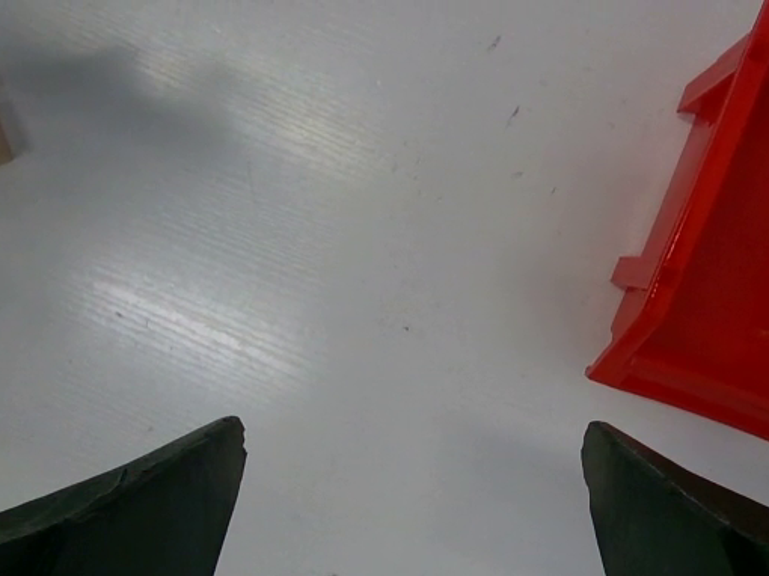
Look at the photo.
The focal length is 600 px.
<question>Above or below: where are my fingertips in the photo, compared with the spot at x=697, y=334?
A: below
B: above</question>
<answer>A</answer>
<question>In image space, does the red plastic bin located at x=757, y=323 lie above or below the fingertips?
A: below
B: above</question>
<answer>B</answer>
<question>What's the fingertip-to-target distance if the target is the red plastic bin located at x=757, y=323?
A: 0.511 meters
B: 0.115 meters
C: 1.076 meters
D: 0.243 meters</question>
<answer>D</answer>
